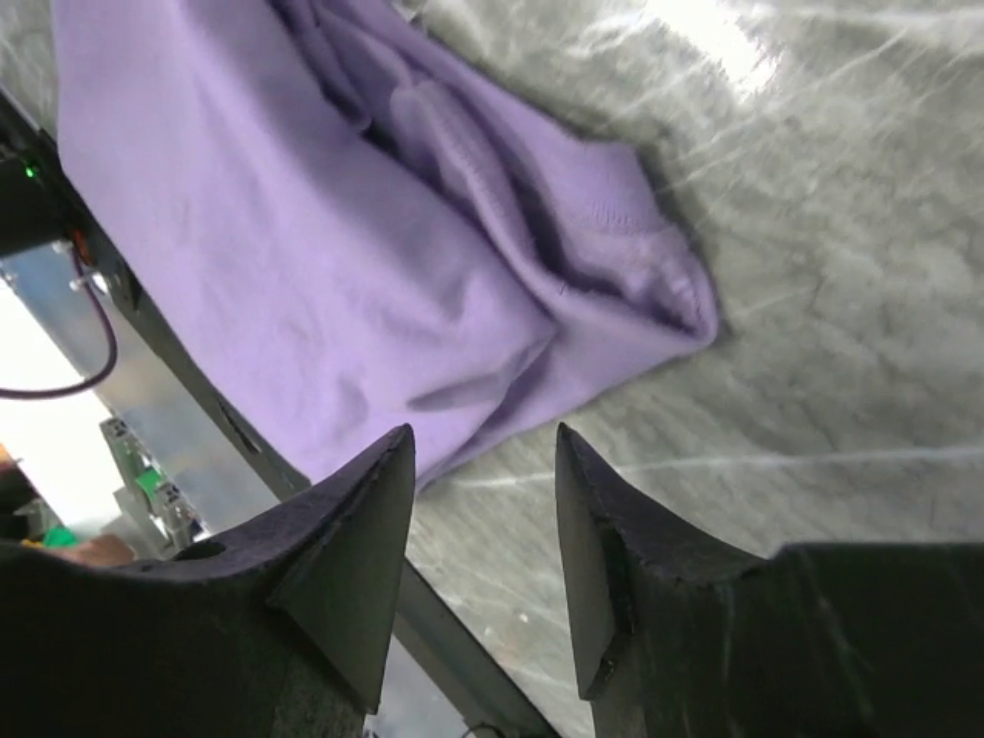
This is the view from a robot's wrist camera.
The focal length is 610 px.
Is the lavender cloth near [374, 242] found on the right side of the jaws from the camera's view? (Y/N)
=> N
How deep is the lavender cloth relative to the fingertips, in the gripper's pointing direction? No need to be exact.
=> 38 millimeters
